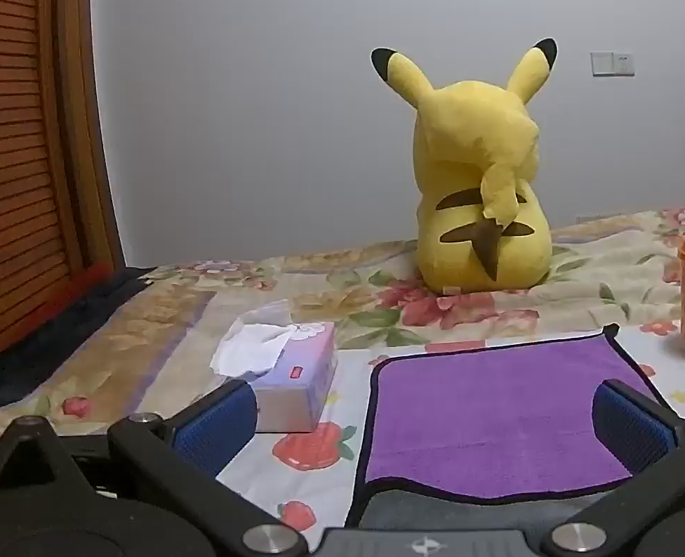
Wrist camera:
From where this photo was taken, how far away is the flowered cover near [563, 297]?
75 centimetres from the camera.
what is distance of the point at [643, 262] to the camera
84 centimetres.
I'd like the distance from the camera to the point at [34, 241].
About 82 centimetres from the camera.
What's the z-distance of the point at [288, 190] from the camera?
I'd estimate 185 centimetres.
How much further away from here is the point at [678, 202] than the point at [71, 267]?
Around 75 centimetres deeper.
